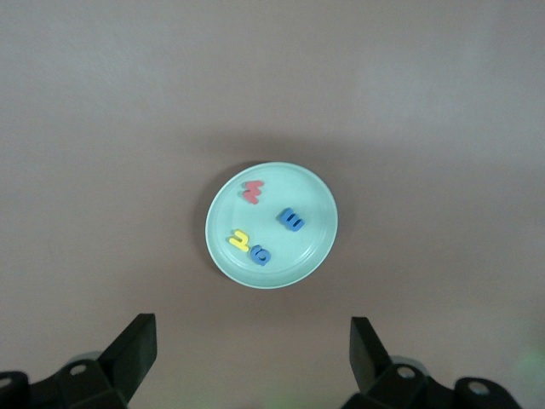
Question: In the left-right direction, how far is the green plate at (315, 256) from the fingers (inches)? Round it. Spell it out.
Answer: Right: three inches

Question: Moving forward 8 inches along where it's aimed, does the hand stay short of the green plate at (315, 256)? (Y/N)
Answer: Y

